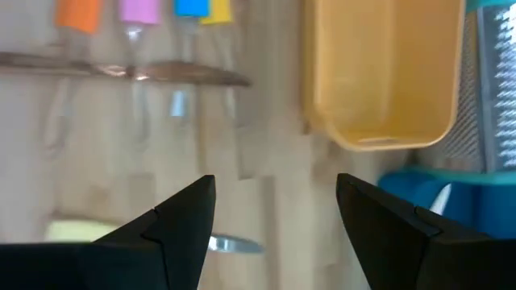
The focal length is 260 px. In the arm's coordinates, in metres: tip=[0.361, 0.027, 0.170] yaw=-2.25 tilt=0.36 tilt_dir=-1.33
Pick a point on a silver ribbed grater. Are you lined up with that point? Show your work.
Silver ribbed grater: at (476, 150)
Spot straight below the gripper: (229, 147)
Offset right in the picture ≈ 0.237 m
Offset up in the picture ≈ 0.000 m
Picture right, in the arm's axes = (cos(yaw), sin(yaw)) = (cos(-2.25), sin(-2.25)) = (-0.628, -0.778)
Picture up, in the arm's axes = (-sin(yaw), cos(yaw)) = (0.778, -0.628)
Move = offset right · picture right + offset up · picture up = 0.237 · (-0.628, -0.778) + 0.000 · (0.778, -0.628) = (-0.149, -0.184) m
New position = tip + move = (0.361, 0.027) + (-0.149, -0.184) = (0.212, -0.157) m
Distance to move = √((-0.149)² + (-0.184)²) = 0.237 m
Lined up (within 0.02 m)? 0.237 ≥ 0.02, so no
